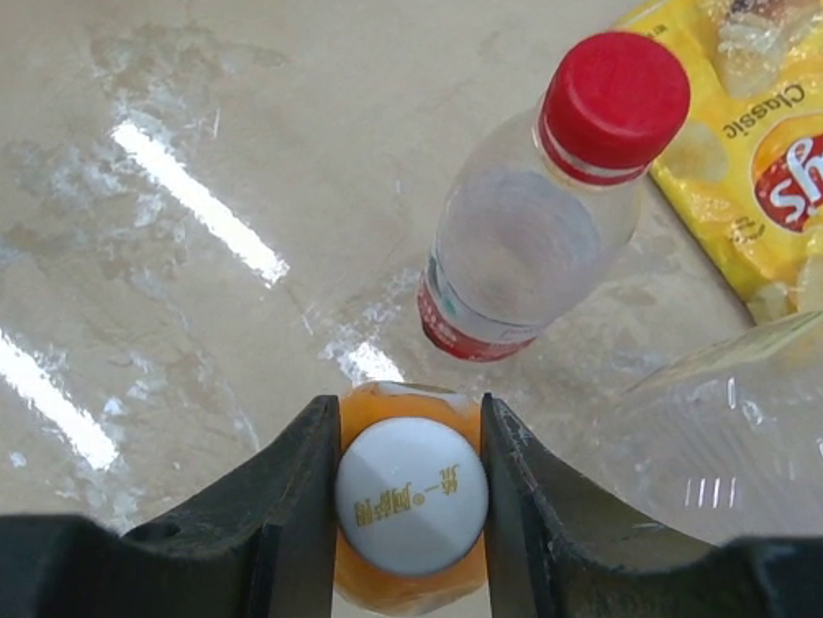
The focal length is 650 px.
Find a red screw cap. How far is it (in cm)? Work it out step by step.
Location: (613, 100)
Endpoints: (556, 72), (667, 141)
Apparent span = √((667 − 556)² + (141 − 72)²) = 131 px
Actual span ≈ 3.0 cm
Depth = focal length × actual span / apparent span = 650 × 3.0 / 131 = 14.9 cm
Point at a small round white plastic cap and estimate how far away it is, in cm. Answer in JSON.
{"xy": [409, 497], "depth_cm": 12.1}
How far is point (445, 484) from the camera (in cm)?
12.2
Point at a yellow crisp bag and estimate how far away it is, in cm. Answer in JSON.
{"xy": [799, 161], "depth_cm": 37.6}
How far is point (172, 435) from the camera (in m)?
0.342
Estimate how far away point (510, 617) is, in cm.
10.0
